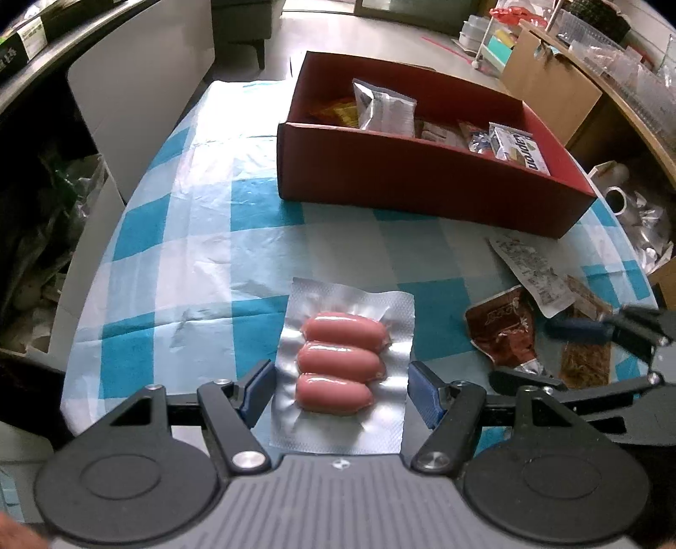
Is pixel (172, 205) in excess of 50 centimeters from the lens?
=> no
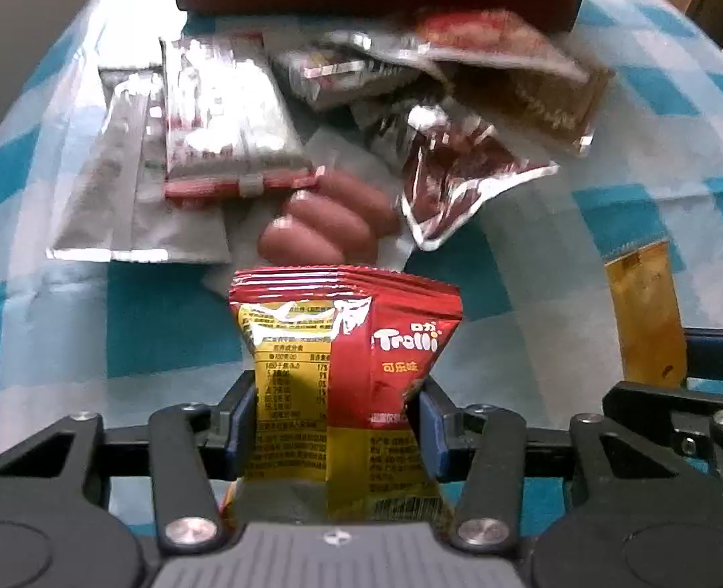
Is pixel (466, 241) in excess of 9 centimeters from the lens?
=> yes
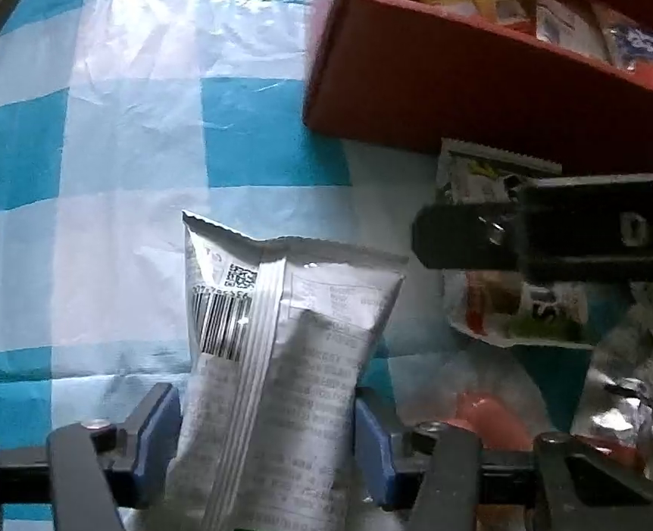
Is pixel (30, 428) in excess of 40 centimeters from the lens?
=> no
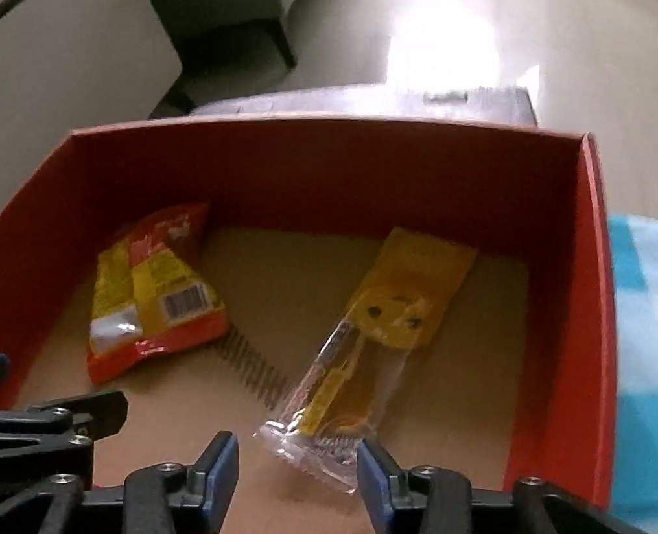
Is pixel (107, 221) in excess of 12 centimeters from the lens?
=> yes
